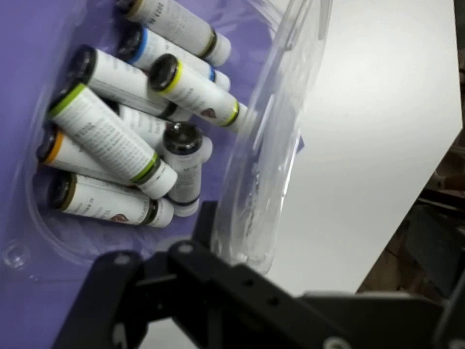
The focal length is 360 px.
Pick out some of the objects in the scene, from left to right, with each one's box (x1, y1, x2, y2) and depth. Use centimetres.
- white bottle: [36, 125, 134, 186]; 19.0 cm
- white bottle: [48, 172, 173, 227]; 20.6 cm
- white bottle: [49, 82, 177, 199]; 18.0 cm
- white bottle: [68, 45, 191, 120]; 19.8 cm
- white bottle: [107, 101, 213, 162]; 20.9 cm
- white bottle: [117, 24, 231, 92]; 20.8 cm
- white bottle: [117, 0, 231, 66]; 21.7 cm
- white bottle: [149, 54, 248, 132]; 20.8 cm
- white bottle: [161, 123, 203, 217]; 21.0 cm

